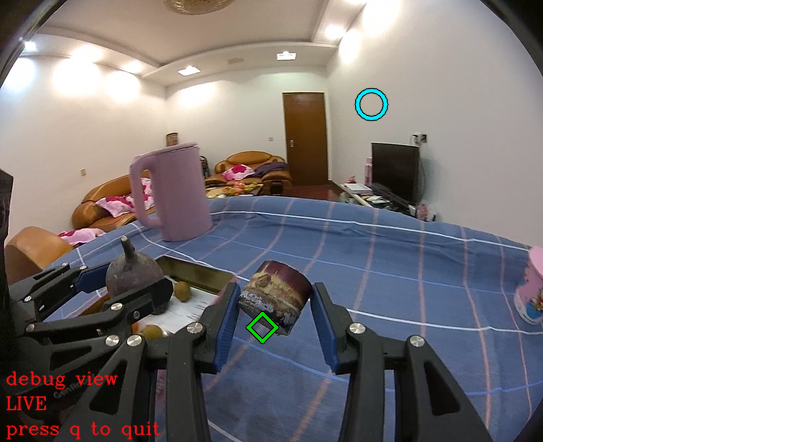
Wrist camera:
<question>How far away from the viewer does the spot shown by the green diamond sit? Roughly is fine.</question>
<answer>214 millimetres</answer>
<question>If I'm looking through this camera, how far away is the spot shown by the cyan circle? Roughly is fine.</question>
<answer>1911 millimetres</answer>
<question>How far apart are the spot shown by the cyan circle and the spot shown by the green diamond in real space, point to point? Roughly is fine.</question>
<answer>2625 millimetres</answer>
